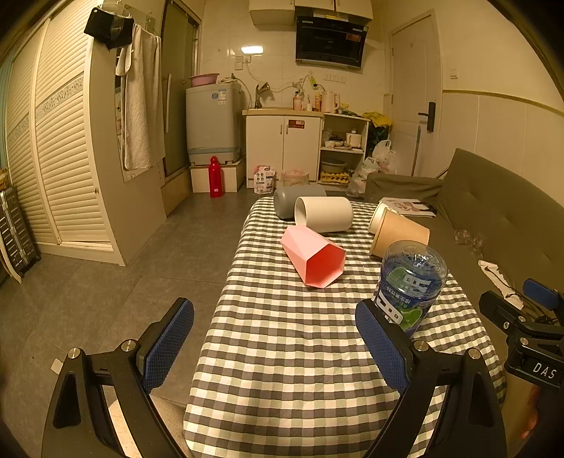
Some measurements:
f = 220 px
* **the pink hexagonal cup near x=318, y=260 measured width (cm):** 5.7
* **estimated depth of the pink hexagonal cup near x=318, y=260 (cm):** 26.1
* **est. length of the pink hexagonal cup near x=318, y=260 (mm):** 101
